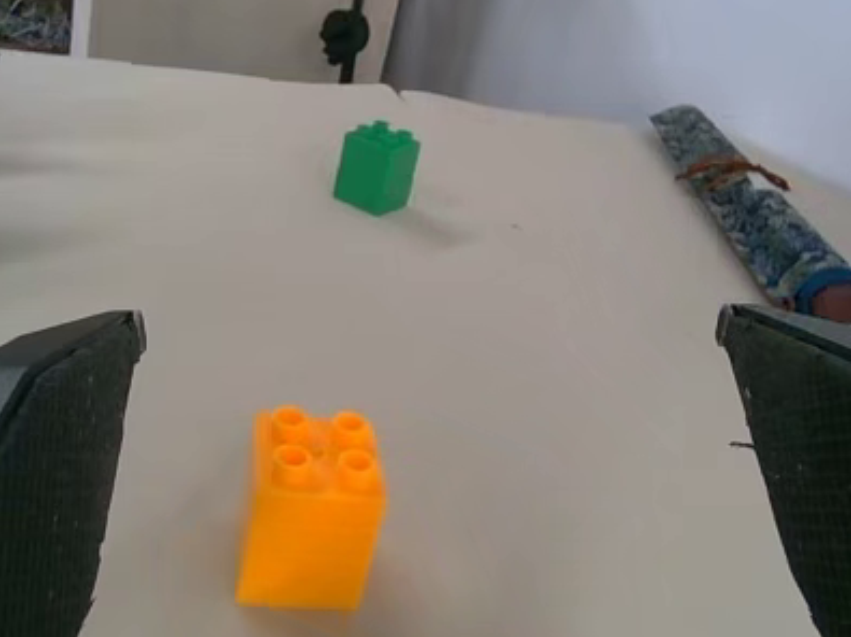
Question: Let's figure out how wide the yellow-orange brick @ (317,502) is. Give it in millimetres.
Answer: About 32 mm, judging by the image.

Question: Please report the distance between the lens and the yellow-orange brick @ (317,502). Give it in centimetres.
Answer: That's 20.5 cm.

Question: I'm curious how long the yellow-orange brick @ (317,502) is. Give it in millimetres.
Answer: Around 49 mm, longest side.

